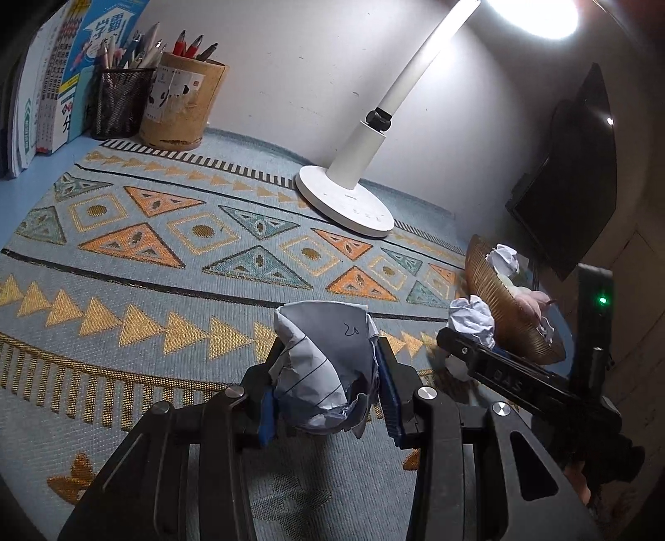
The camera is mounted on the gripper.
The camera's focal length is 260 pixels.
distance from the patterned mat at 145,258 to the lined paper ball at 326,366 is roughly 139 mm
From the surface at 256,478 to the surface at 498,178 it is 709 mm.
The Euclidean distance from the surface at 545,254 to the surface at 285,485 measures 951 mm.
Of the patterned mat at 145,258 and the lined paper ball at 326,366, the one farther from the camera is the patterned mat.
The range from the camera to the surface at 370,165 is 427 mm.
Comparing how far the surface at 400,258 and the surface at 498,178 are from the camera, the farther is the surface at 498,178.
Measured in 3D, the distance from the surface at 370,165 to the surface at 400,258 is 206 mm.
